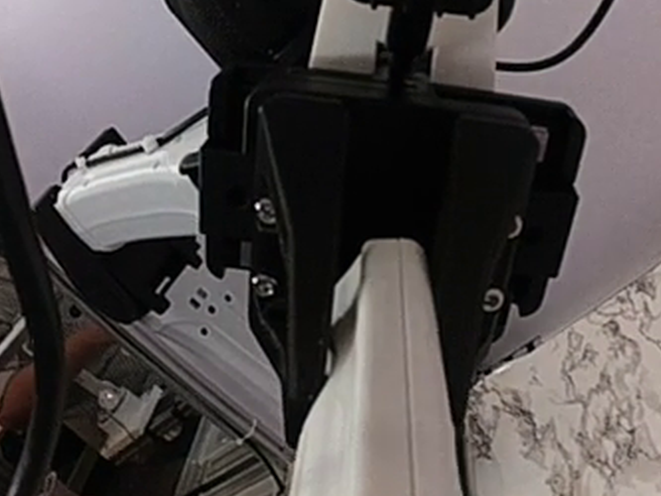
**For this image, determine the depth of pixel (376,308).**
11.5cm

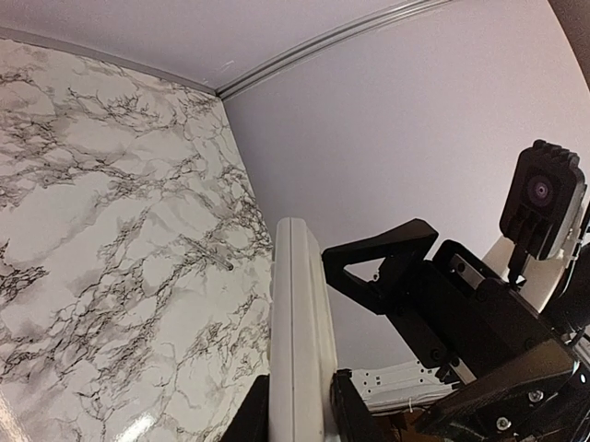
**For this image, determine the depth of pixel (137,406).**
29.9cm

